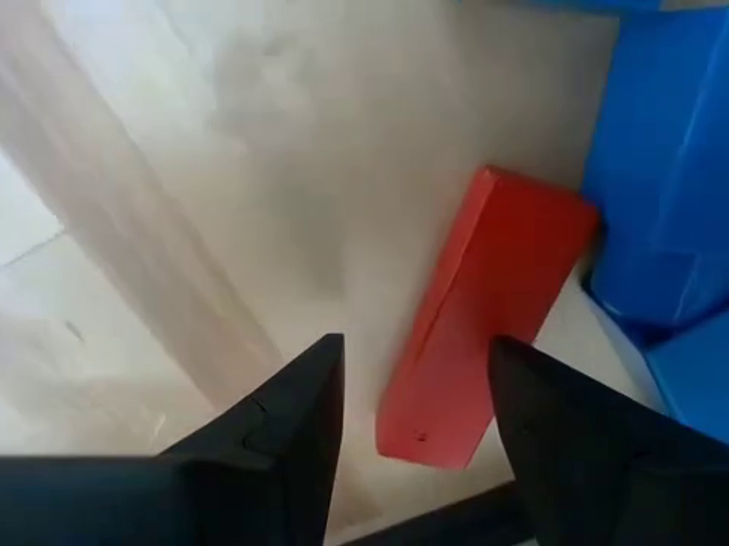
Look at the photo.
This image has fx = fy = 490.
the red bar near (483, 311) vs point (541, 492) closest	Point (541, 492)
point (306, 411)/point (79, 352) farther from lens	Point (79, 352)
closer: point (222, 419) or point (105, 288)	Point (222, 419)
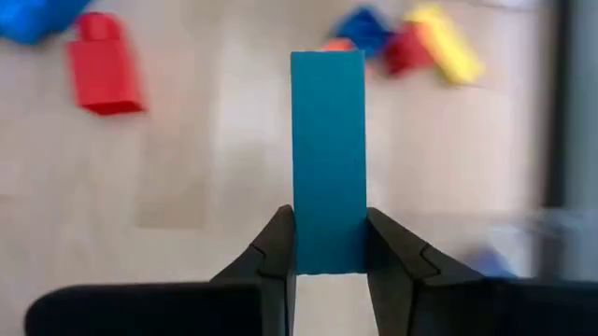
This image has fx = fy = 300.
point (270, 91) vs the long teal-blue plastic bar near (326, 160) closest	The long teal-blue plastic bar near (326, 160)
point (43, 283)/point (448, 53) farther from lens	Point (448, 53)
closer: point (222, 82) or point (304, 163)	Point (304, 163)
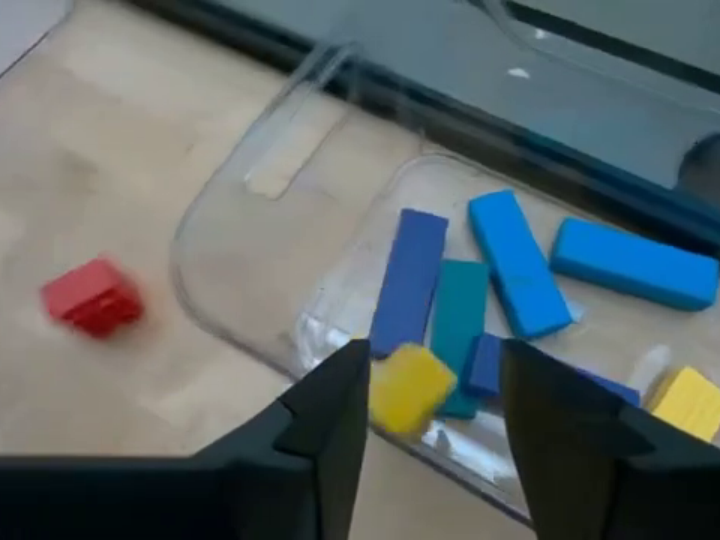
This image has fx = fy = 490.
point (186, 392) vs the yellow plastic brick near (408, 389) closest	The yellow plastic brick near (408, 389)
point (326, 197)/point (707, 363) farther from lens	Point (326, 197)
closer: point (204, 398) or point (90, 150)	Point (204, 398)
